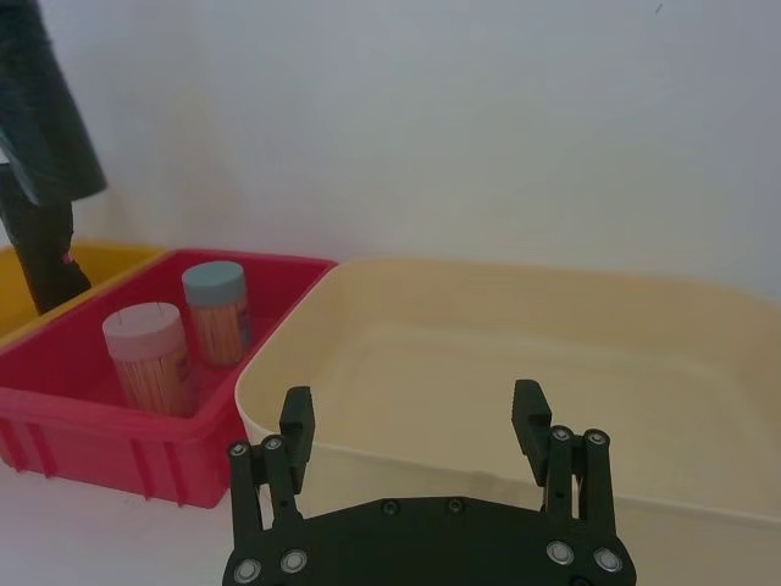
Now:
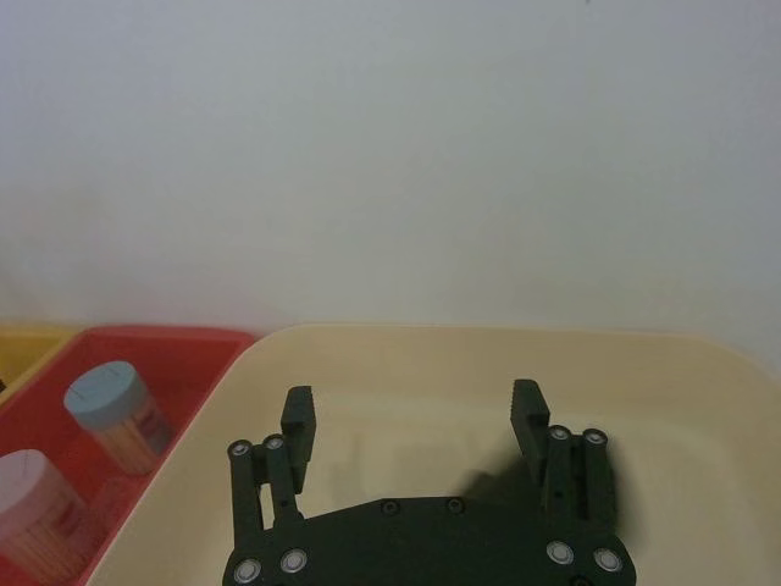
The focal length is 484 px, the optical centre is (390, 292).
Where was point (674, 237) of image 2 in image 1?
[698, 199]
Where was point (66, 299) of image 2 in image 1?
[161, 224]
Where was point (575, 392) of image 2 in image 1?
[609, 332]
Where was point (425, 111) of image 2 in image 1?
[524, 80]
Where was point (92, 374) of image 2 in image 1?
[202, 266]
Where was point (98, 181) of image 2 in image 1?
[235, 113]
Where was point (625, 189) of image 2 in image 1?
[665, 156]
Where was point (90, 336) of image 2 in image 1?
[183, 253]
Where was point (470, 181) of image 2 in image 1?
[548, 139]
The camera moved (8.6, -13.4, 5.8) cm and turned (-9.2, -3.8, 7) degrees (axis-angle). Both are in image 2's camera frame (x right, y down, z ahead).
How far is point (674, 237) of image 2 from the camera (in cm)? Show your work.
Match in image 1: (698, 199)
Lens distortion: small
Corrected for the turn = (698, 199) rotated by (9.2, 3.8, -7) degrees = (743, 65)
Disparity in y = 65 − 237 = -172 px
Pixels from centre = 65 − 292 = -227 px
Depth = (focal length × move down − pixels from centre × move ahead) ÷ disparity = (484 × (-13.4) − (-227) × 5.8) ÷ (-172) = (-6485.6 − (-1316.6)) ÷ (-172) = -5169 ÷ (-172) = 30.1 cm
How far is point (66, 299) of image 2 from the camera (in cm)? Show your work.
Match in image 1: (161, 224)
Lens distortion: small
Corrected for the turn = (161, 224) rotated by (9.2, 3.8, -7) degrees = (182, 173)
Disparity in y = 173 − 299 = -126 px
Pixels from centre = 173 − 292 = -119 px
Depth = (focal length × move down − pixels from centre × move ahead) ÷ disparity = (484 × (-13.4) − (-119) × 5.8) ÷ (-126) = (-6485.6 − (-690.2)) ÷ (-126) = -5795.4 ÷ (-126) = 46.0 cm
